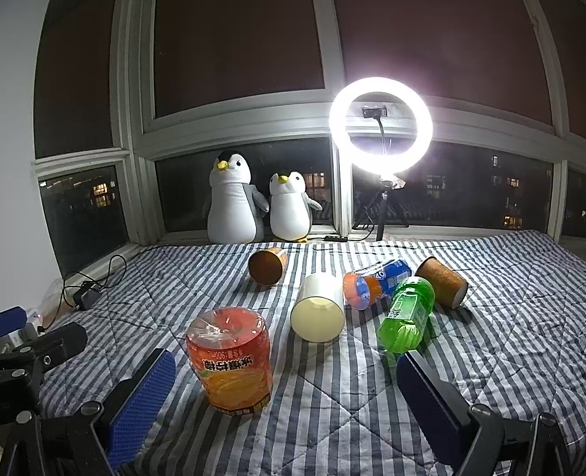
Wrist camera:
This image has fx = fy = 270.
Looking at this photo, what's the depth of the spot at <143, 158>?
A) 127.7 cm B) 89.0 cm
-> B)
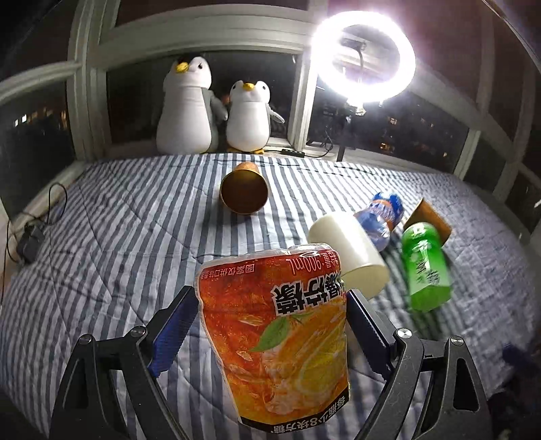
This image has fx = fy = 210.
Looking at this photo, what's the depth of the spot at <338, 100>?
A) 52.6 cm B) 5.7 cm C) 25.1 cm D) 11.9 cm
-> A)
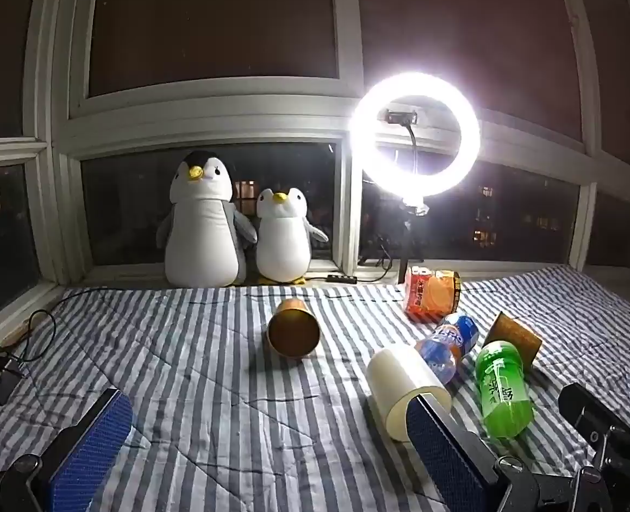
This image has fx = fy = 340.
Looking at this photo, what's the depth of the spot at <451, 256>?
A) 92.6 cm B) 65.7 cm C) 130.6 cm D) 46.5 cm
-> A)
